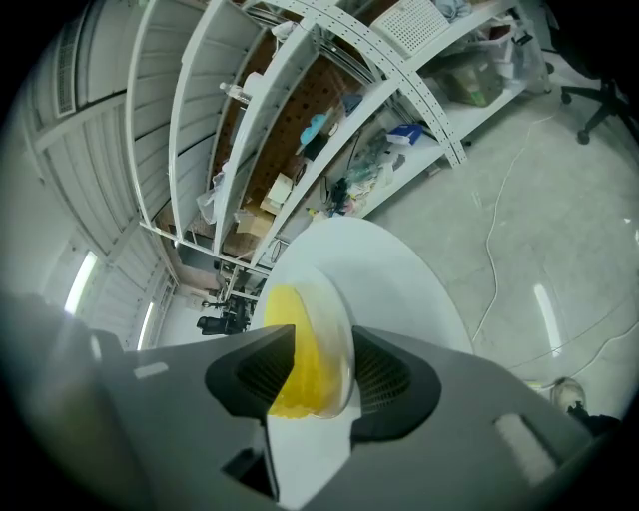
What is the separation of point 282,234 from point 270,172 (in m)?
0.79

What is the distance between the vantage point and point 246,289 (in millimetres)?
3281

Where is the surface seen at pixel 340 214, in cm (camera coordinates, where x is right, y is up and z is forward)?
(14.2, 30.1, 112.5)

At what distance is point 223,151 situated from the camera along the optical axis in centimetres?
108.3

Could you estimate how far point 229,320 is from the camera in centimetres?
207.5

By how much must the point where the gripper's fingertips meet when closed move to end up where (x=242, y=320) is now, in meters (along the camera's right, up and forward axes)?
(-1.313, -1.058, 2.105)

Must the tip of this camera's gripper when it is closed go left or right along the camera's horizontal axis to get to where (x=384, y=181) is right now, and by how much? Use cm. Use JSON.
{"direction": "right", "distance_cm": 39.5}

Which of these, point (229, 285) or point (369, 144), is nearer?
point (369, 144)

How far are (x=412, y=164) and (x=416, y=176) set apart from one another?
176mm

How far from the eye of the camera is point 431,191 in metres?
0.74

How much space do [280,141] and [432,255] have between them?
4.528 ft

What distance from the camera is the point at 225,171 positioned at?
722 mm

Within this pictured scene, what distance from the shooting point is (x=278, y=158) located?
1.20 metres

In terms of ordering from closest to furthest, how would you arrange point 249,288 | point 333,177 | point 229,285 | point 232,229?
point 333,177
point 232,229
point 229,285
point 249,288

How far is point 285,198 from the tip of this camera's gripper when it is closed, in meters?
0.99

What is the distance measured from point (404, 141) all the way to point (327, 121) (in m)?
0.47

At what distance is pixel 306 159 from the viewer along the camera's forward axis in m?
0.98

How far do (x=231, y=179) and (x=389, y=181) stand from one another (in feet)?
3.09

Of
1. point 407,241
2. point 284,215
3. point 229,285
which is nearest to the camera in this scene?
point 407,241

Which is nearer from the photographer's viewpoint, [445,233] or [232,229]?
[445,233]

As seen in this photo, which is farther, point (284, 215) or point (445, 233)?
point (284, 215)

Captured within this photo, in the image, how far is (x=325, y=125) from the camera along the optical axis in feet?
2.22

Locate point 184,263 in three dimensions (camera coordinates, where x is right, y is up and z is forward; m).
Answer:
(-2.244, -0.169, 1.962)

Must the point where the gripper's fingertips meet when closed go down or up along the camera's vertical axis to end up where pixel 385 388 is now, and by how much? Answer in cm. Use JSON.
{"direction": "down", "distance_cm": 2.5}

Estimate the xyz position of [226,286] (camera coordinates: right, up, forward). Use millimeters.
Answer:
(-1707, -594, 2402)

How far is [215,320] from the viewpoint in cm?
209.8

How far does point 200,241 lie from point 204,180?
25.20 inches
